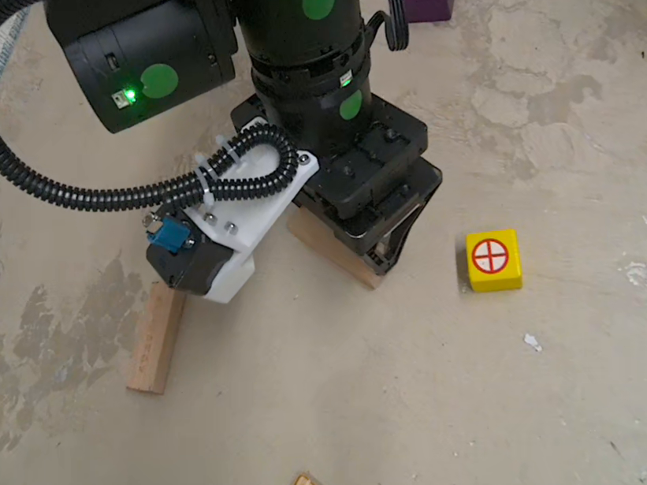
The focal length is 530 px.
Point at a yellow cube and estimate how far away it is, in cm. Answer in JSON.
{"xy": [495, 270], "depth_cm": 31.0}
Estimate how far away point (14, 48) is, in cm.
69.5
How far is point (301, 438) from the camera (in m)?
0.33
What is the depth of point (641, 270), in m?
0.30
